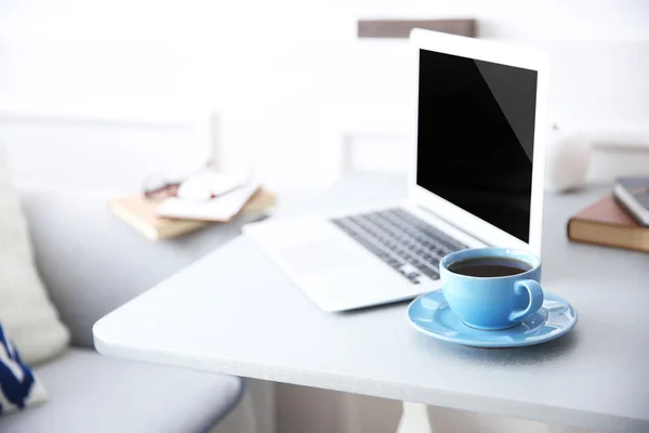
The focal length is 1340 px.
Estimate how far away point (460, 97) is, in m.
1.45
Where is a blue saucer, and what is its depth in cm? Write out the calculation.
Pixel: (518, 336)
Edge pixels: (408, 320), (572, 327)
Size in pixels = sqrt((572 - 408)**2 + (327 - 320)**2) = 164 px
Physical size ~ 15.5 cm
Distance = focal length * physical size / size in pixels = 1340 * 15.5 / 164 = 126.6 cm
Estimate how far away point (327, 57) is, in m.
1.96
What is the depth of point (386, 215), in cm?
157.1
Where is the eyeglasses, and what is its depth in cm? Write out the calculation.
Pixel: (190, 186)
Edge pixels: (142, 188), (243, 183)
Size in pixels = sqrt((243 - 142)**2 + (188 - 183)**2) = 101 px
Physical size ~ 13.9 cm
Distance = focal length * physical size / size in pixels = 1340 * 13.9 / 101 = 184.4 cm
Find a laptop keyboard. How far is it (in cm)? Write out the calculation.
Pixel: (400, 241)
Edge pixels: (332, 219), (465, 247)
Size in pixels = sqrt((465 - 332)**2 + (247 - 219)**2) = 136 px
Physical size ~ 15.0 cm
Distance = focal length * physical size / size in pixels = 1340 * 15.0 / 136 = 147.8 cm
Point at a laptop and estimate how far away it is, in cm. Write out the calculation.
Pixel: (442, 181)
Edge pixels: (317, 304), (546, 57)
Size in pixels = sqrt((546 - 317)**2 + (304 - 57)**2) = 337 px
Physical size ~ 36.1 cm
Distance = focal length * physical size / size in pixels = 1340 * 36.1 / 337 = 143.5 cm
